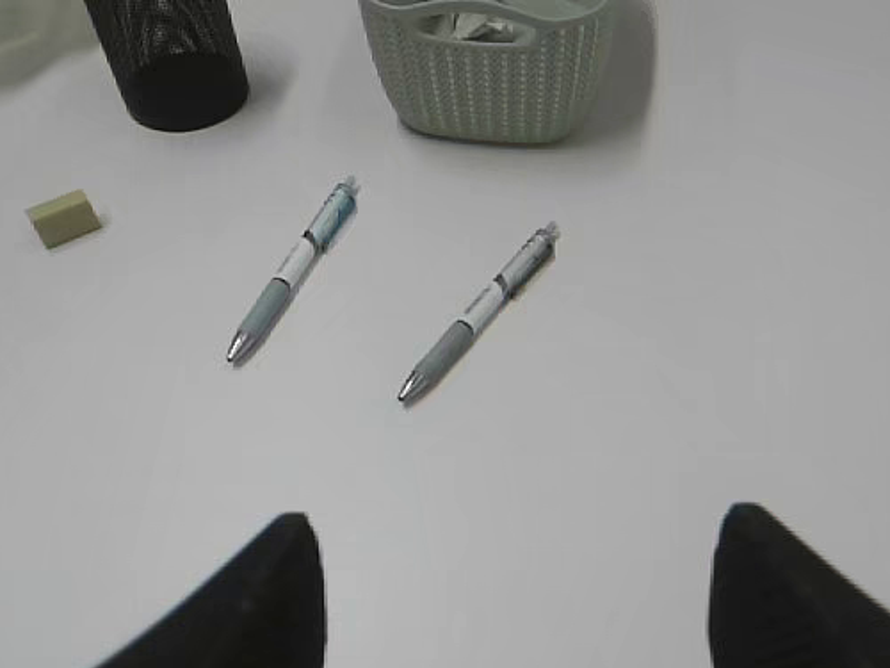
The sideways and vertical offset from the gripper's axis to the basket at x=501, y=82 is 0.2 inches to the left and 1.1 inches up.
